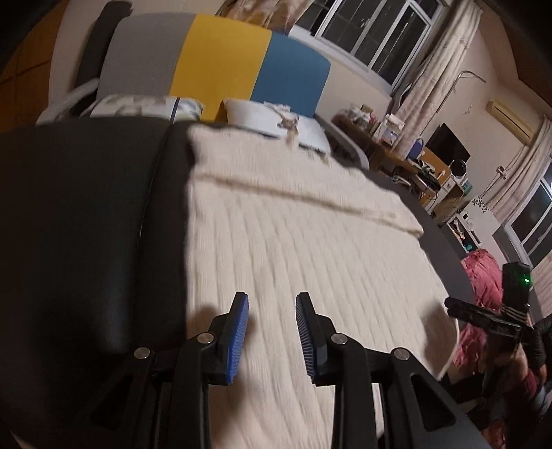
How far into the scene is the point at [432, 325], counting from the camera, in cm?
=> It's 22.6 cm away.
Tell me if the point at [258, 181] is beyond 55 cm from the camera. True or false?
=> false
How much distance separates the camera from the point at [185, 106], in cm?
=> Roughly 60.8 cm.
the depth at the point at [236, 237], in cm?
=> Around 19.2 cm.
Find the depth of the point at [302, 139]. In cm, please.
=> That's 81.2 cm.
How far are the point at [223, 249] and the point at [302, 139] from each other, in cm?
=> Around 78.7 cm.
